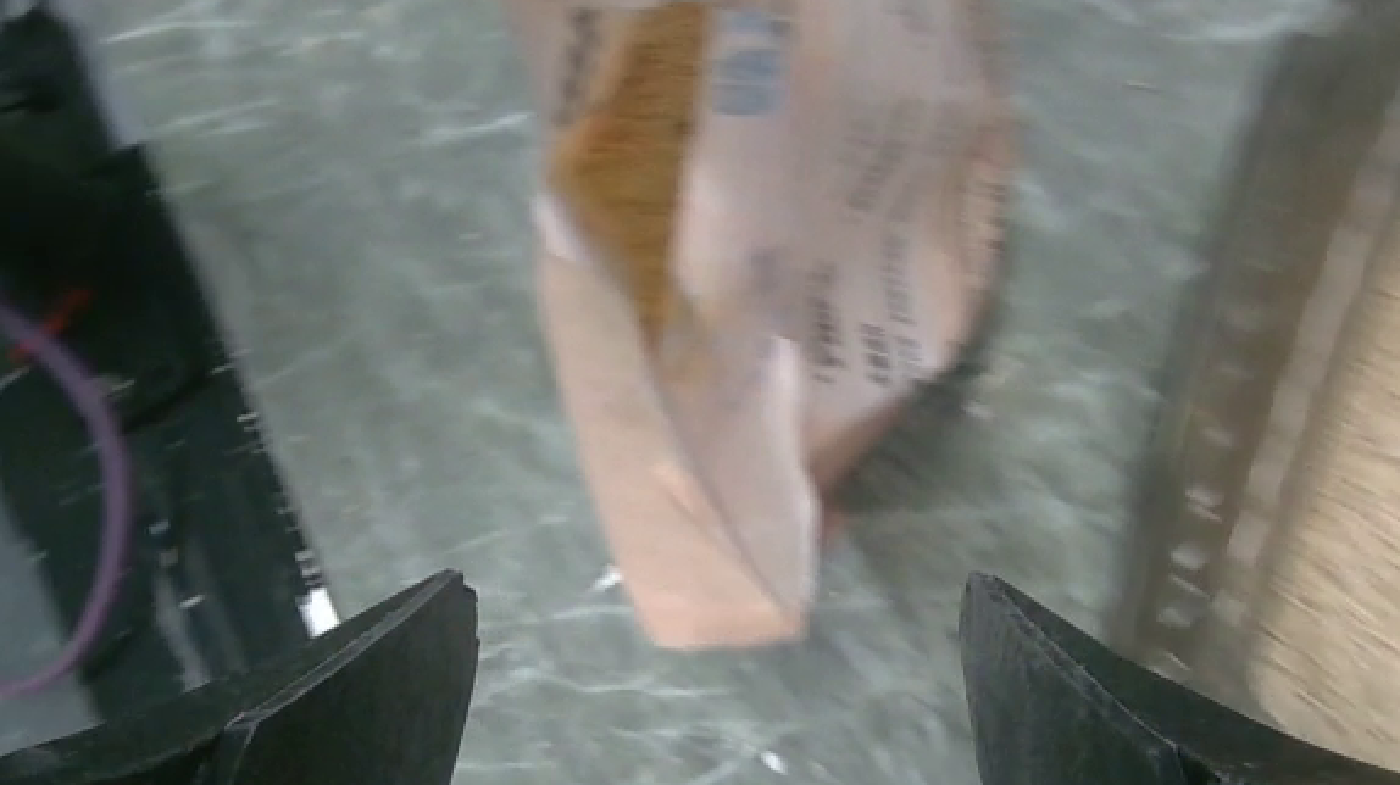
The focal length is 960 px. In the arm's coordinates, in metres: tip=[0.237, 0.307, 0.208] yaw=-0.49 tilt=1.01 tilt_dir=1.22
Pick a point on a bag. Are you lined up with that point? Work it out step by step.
Bag: at (757, 266)
Spot straight below the gripper: (777, 598)
Offset right in the image ~ -0.002 m
Offset up in the image ~ 0.067 m
Image right, in the arm's axes = (cos(yaw), sin(yaw)) = (cos(-0.49), sin(-0.49)) = (0.882, -0.471)
Image up, in the arm's axes = (-sin(yaw), cos(yaw)) = (0.471, 0.882)
Move = offset right * image right + offset up * image up = -0.002 * (0.882, -0.471) + 0.067 * (0.471, 0.882) = (0.030, 0.060) m
Target = tip + move = (0.237, 0.307) + (0.030, 0.060) = (0.267, 0.367) m
Distance to move = sqrt(0.030**2 + 0.060**2) = 0.067 m
Lined up (within 0.02 m)? 0.067 >= 0.02, so no
